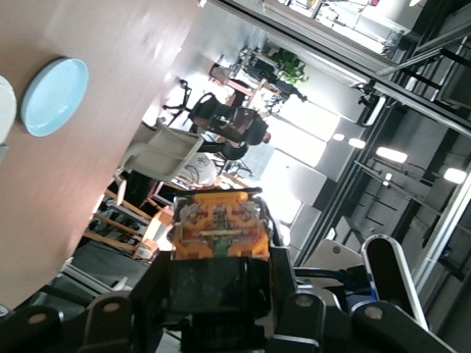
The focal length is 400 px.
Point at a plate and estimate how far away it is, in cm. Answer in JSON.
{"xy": [54, 95], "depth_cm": 84.3}
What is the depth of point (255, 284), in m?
0.143
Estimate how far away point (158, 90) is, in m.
1.552
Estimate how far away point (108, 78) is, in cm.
108.5
